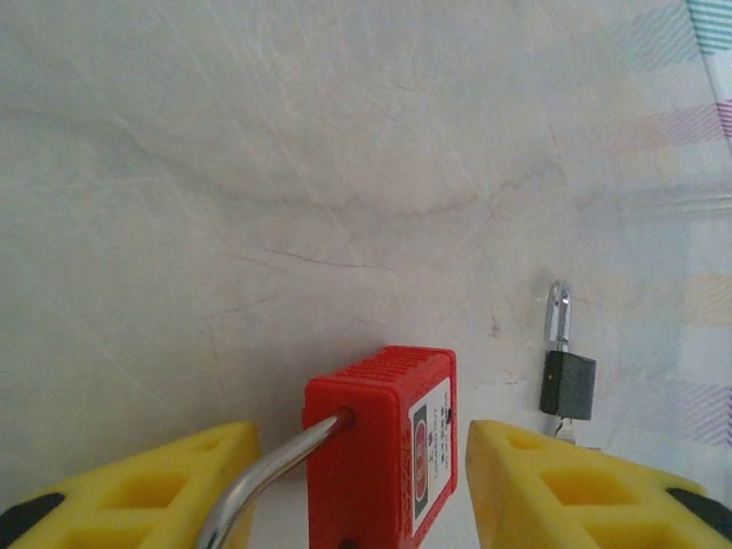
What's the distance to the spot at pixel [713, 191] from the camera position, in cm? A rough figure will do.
around 50 cm
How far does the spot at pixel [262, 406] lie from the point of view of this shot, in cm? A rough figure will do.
around 10 cm
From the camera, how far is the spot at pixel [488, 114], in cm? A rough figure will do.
around 17 cm
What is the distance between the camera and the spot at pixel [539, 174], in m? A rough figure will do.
around 0.20 m
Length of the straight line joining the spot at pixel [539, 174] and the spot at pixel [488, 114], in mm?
around 45 mm
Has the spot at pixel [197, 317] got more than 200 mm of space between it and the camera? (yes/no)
no
